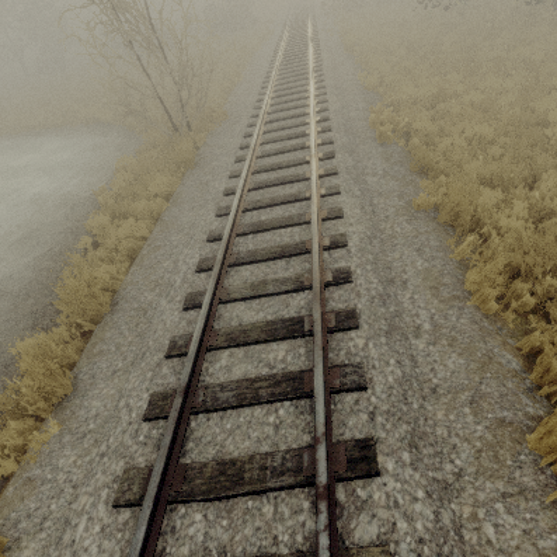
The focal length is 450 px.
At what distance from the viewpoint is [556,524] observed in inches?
126

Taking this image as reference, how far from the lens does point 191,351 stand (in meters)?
5.47

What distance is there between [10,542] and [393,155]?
9.42m

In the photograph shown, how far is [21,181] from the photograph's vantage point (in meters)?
17.9

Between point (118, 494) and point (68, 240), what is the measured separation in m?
9.03

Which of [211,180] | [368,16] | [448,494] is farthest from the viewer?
[368,16]

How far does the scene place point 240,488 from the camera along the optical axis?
3.95 meters

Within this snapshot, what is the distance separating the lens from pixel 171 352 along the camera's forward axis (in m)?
5.83

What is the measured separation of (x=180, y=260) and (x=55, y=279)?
3.67 m

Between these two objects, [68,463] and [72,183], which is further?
[72,183]

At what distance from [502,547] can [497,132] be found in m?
9.19

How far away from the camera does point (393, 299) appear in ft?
19.3

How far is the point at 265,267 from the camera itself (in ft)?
23.4

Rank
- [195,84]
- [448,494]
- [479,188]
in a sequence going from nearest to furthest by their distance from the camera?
[448,494] → [479,188] → [195,84]

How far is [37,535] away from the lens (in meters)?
4.35

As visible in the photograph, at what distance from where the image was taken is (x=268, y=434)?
4437mm

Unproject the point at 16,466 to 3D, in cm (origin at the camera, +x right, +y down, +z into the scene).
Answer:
(-303, 222, 537)

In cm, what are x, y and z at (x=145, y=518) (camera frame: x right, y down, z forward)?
(-111, 204, 376)

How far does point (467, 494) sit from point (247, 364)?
9.16 feet

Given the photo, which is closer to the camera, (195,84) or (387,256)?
(387,256)

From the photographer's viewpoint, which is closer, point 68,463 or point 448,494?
point 448,494

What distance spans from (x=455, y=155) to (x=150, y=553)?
9.07 metres
